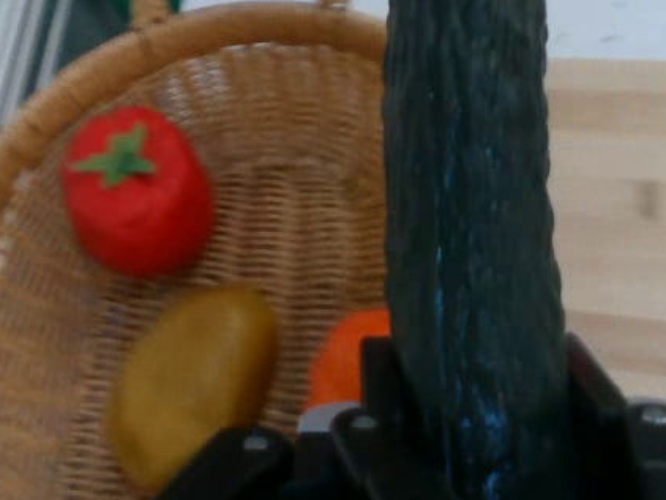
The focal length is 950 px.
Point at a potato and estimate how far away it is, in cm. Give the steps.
Location: (194, 379)
Edges: (109, 435), (275, 317)
Size in the image = sqrt((275 - 109)**2 + (435 - 317)**2) = 204 px
Physical size ~ 8.1 cm
Distance = focal length * physical size / size in the image = 950 * 8.1 / 204 = 37.7 cm
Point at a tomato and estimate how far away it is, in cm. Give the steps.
Location: (134, 190)
Edges: (98, 116), (174, 269)
Size in the image = sqrt((174 - 98)**2 + (269 - 116)**2) = 171 px
Physical size ~ 7.9 cm
Distance = focal length * physical size / size in the image = 950 * 7.9 / 171 = 43.9 cm
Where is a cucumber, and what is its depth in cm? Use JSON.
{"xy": [471, 193], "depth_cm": 15.4}
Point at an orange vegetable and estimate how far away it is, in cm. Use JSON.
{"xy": [347, 355], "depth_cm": 35.1}
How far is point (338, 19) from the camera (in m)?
0.431
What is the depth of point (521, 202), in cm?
15.5
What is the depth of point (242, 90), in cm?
47.8
